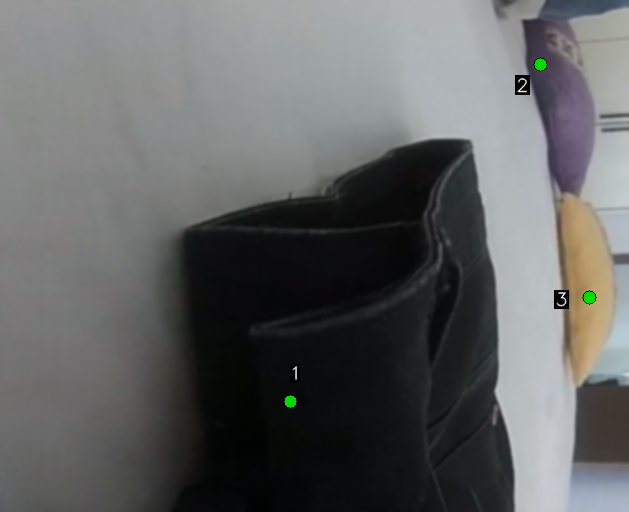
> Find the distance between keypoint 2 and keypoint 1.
about 1.121m
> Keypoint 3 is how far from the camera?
about 1.244m
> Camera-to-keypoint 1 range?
about 0.085m
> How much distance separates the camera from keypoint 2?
about 0.994m
